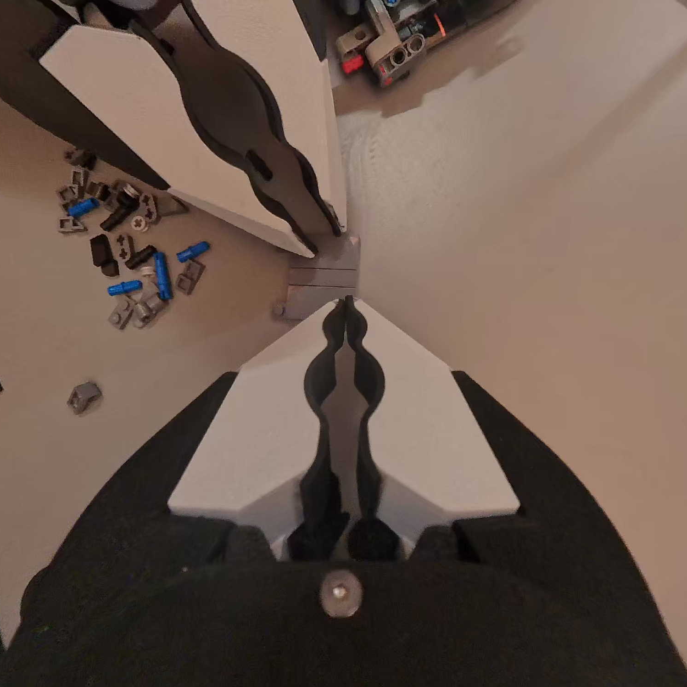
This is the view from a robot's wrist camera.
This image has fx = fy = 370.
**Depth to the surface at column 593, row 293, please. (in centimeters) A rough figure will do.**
Somewhere near 16 cm.

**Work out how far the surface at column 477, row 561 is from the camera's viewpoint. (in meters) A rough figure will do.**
It's roughly 0.06 m from the lens.

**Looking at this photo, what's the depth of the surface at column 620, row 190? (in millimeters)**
Its depth is about 158 mm.

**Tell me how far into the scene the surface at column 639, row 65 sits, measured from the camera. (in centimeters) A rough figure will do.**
It's roughly 16 cm from the lens.

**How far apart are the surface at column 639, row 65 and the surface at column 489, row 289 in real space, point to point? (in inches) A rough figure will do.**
About 5 in.

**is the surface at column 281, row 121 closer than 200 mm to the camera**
Yep

